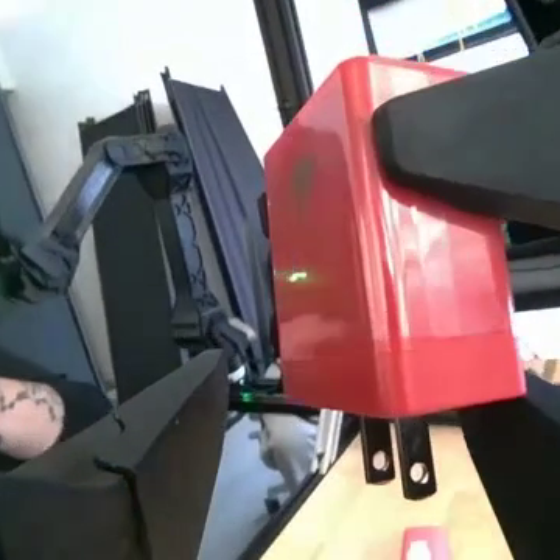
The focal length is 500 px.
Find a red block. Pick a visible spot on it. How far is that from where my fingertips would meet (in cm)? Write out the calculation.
Where the fingertips would meet: at (349, 364), depth ≈ 10.9 cm
Red block: at (388, 259), depth ≈ 8.0 cm
Forward = object depth - fingertip depth = 8.0 - 10.9 = -2.9 cm
Right of the fingertips ≈ 0.3 cm
Down from the fingertips ≈ -2.2 cm
Total distance = √(forward² + right² + down²) = √((-2.9)² + 0.3² + (-2.2)²) = 3.7 cm
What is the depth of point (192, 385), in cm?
8.4
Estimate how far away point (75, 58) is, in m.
2.040
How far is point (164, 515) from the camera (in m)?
0.068
